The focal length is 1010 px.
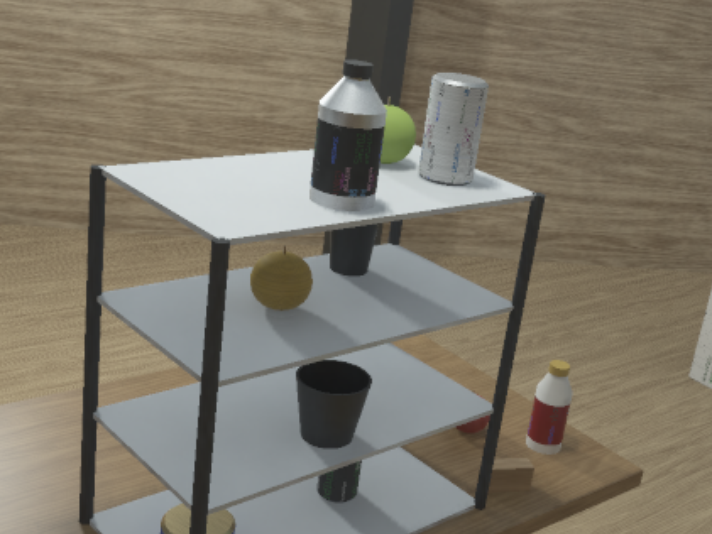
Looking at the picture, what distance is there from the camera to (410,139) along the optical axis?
1.206m

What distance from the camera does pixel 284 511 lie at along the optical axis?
128.2cm

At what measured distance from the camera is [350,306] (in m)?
1.177

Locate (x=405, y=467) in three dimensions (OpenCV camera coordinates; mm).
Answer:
(69, 279, 1408)

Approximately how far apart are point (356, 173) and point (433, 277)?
308 mm

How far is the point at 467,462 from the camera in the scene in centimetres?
145.1

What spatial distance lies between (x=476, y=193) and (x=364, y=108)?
0.705 ft

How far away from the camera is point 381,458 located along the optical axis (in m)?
1.422

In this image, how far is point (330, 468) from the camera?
1123 millimetres

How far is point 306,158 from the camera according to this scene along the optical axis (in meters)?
1.213

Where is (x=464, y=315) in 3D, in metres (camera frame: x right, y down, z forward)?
(0.129, 0.057, 1.194)

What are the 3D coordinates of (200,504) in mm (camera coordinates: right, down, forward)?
(-152, 233, 1004)

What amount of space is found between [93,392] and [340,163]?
15.73 inches

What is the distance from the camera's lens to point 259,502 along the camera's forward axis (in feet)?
4.243

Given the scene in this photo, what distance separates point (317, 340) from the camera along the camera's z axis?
1.081 meters
